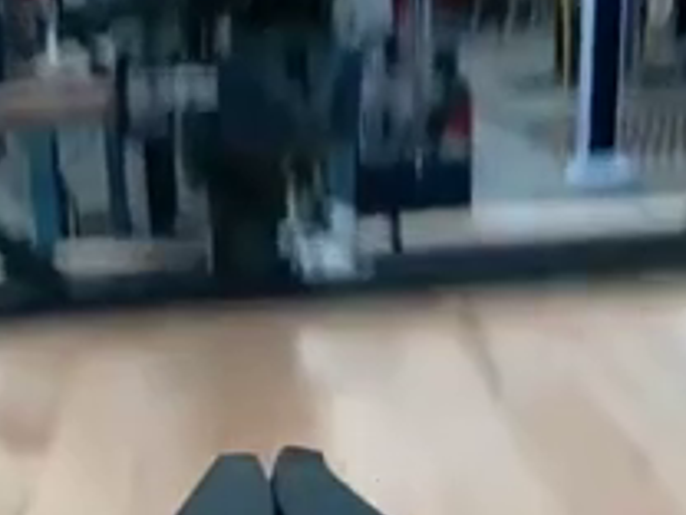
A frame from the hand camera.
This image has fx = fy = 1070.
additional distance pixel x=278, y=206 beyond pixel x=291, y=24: 15 cm
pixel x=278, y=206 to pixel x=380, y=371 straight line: 17 cm
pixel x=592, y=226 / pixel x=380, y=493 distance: 35 cm
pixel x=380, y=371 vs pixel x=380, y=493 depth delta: 12 cm
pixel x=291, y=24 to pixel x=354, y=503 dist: 49 cm
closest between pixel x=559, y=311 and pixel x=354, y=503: pixel x=354, y=503
